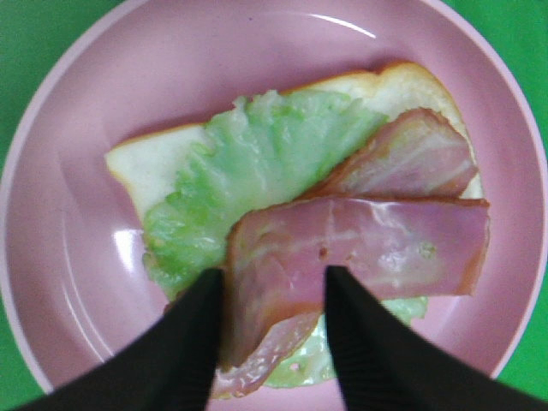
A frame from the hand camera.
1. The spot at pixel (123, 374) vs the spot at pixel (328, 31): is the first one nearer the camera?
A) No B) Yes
B
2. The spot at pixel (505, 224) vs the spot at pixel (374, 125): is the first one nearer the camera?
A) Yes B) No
B
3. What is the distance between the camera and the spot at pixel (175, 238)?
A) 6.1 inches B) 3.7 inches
A
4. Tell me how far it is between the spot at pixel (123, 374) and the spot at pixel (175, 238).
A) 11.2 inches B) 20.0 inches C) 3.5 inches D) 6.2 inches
C
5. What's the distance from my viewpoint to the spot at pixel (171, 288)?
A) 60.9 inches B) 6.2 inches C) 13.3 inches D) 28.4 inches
B
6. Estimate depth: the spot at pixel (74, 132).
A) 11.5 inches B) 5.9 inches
B
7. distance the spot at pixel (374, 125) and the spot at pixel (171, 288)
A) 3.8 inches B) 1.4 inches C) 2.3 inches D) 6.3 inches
A
